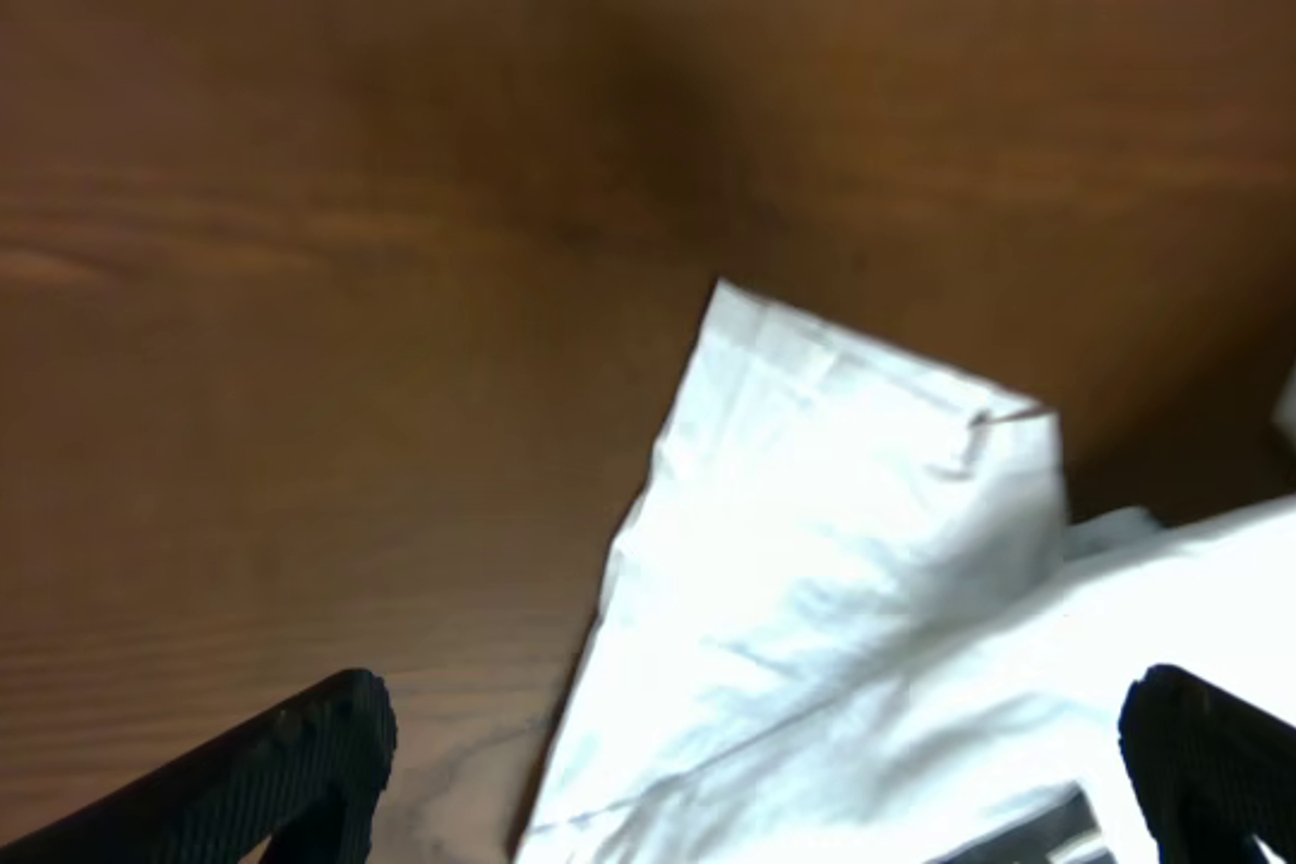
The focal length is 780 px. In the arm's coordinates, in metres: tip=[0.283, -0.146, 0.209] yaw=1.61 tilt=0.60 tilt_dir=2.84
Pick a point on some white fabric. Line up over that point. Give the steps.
White fabric: pixel (860, 670)
Going straight down, the gripper lands at: (635, 573)
Gap right in the image ≈ 0.093 m
Gap up in the image ≈ -0.041 m
Image right, in the arm's axes = (cos(yaw), sin(yaw)) = (cos(1.61), sin(1.61)) = (-0.039, 0.999)
Image up, in the arm's axes = (-sin(yaw), cos(yaw)) = (-0.999, -0.039)
Move = gap right × image right + gap up × image up = 0.093 × (-0.039, 0.999) + (-0.041) × (-0.999, -0.039) = (0.037, 0.095) m
Target = tip + move = (0.283, -0.146) + (0.037, 0.095) = (0.320, -0.051) m
Length of the move = √(0.037² + 0.095²) = 0.102 m
Already lined up (within 0.02 m)? 0.102 ≥ 0.02, so no
